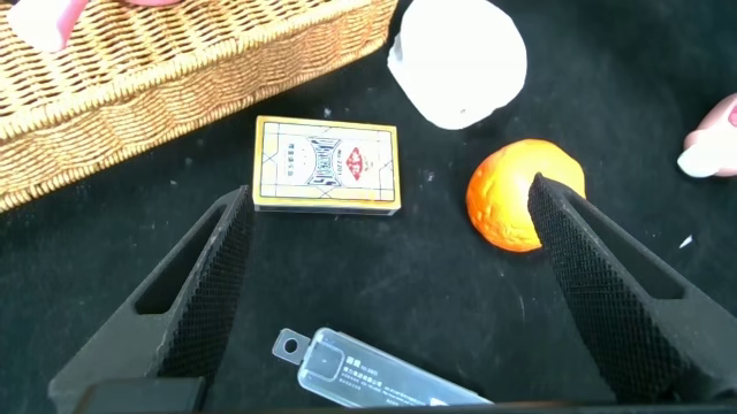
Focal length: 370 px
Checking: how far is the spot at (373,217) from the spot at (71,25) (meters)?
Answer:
0.199
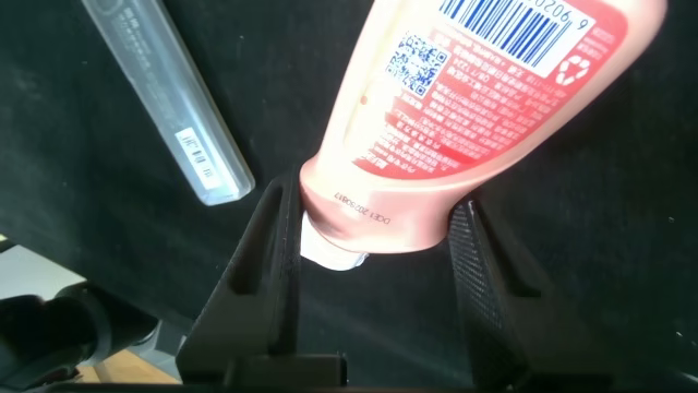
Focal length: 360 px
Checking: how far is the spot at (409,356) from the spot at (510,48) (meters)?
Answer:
0.188
